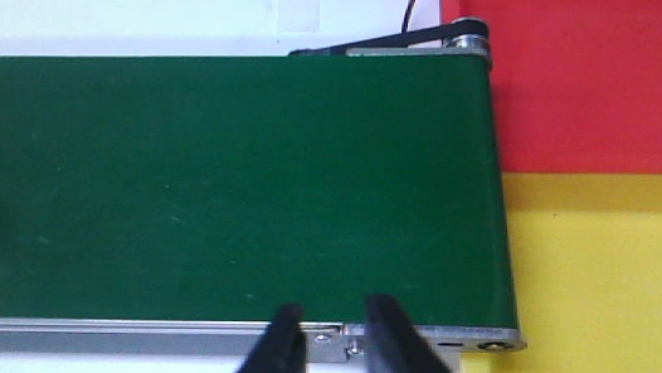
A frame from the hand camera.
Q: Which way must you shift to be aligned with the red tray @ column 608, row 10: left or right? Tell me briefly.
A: To reach the red tray @ column 608, row 10, the hand has to go right.
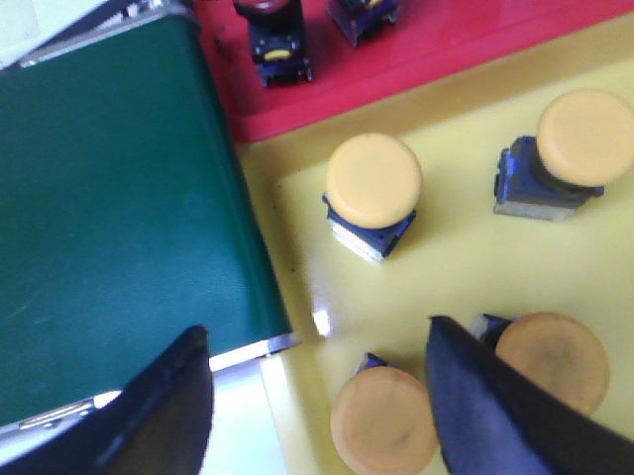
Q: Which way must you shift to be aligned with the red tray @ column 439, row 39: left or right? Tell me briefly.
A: To reach the red tray @ column 439, row 39, the hand has to go right.
